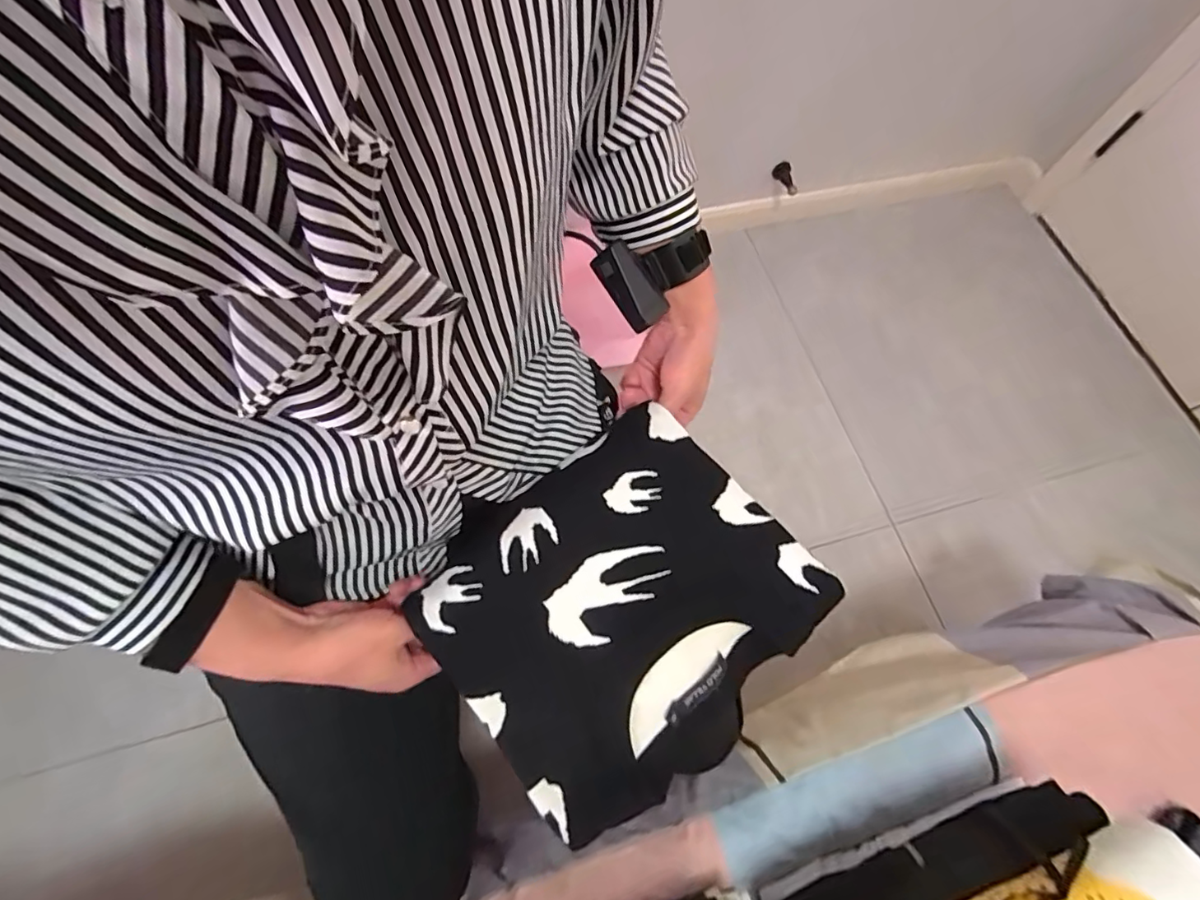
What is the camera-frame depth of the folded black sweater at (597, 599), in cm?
41.1
